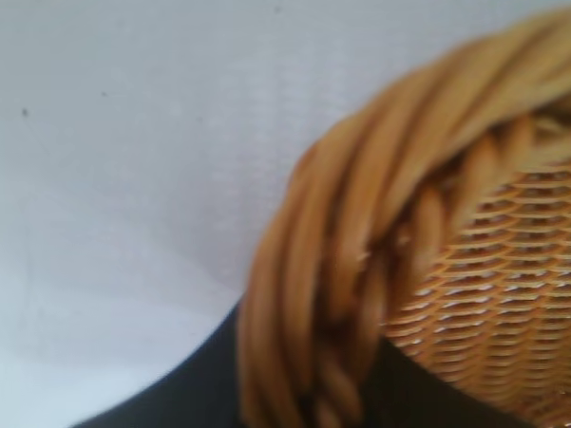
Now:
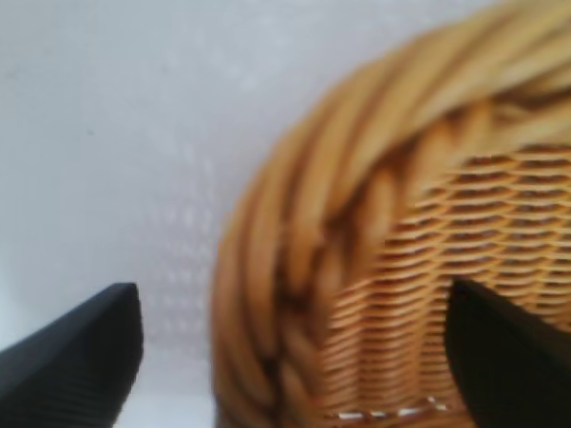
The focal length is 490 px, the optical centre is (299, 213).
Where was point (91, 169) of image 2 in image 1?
[185, 148]
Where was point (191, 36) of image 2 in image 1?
[274, 53]
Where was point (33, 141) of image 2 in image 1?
[147, 122]
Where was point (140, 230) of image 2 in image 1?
[213, 201]
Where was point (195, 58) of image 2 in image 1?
[275, 69]
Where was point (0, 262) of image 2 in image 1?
[103, 216]
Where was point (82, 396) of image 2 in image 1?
on the gripper
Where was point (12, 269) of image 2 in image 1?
[111, 223]
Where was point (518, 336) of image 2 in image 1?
on the gripper
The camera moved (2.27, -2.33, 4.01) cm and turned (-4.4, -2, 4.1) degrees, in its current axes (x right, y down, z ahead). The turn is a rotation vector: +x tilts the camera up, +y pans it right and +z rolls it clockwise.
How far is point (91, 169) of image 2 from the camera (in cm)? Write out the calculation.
Same point in image 1: (185, 148)
Lens distortion: small
Corrected for the turn = (185, 148) rotated by (4.4, 2, -4.1) degrees = (196, 118)
Disparity in x = 196 - 91 = 105 px
Pixels from centre = 196 - 299 = -103 px
Depth = (focal length × move right - pixels from centre × move ahead) / disparity = (490 × 2.27 - (-103) × 4.01) / 105 = (1112.3 - (-413.03)) / 105 = 1525.33 / 105 = 14.5 cm
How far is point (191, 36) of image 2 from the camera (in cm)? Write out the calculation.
Same point in image 1: (274, 53)
Lens distortion: small
Corrected for the turn = (274, 53) rotated by (4.4, 2, -4.1) degrees = (278, 12)
Disparity in x = 278 - 191 = 87 px
Pixels from centre = 278 - 299 = -21 px
Depth = (focal length × move right - pixels from centre × move ahead) / disparity = (490 × 2.27 - (-21) × 4.01) / 87 = (1112.3 - (-84.21)) / 87 = 1196.51 / 87 = 13.8 cm
